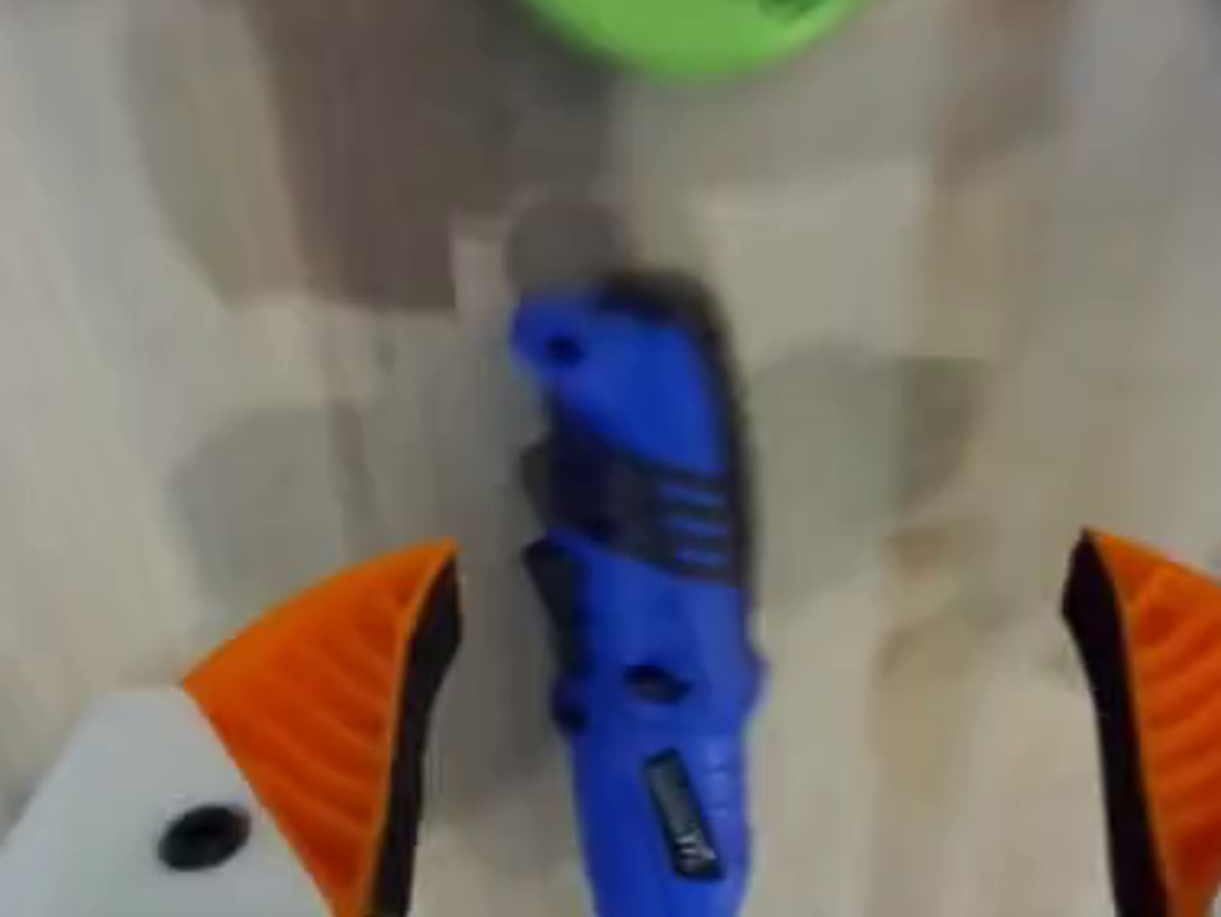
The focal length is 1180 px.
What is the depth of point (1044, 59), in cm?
26.0
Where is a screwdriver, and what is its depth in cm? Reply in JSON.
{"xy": [641, 644], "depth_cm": 26.7}
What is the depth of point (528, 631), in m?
0.30
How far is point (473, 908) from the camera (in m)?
0.35
